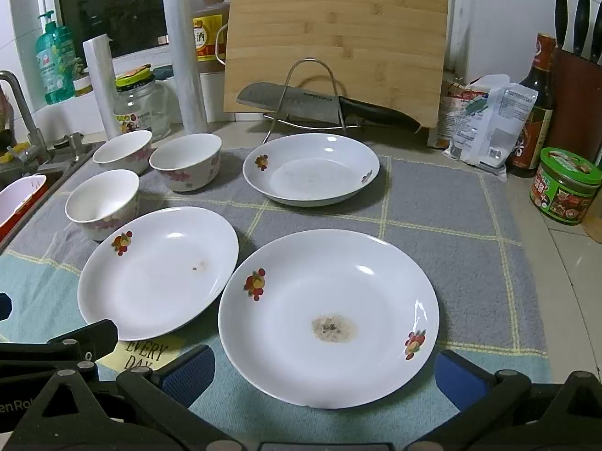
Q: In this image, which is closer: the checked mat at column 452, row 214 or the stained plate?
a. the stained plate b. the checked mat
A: a
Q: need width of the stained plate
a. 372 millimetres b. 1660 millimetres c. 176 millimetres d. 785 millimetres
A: c
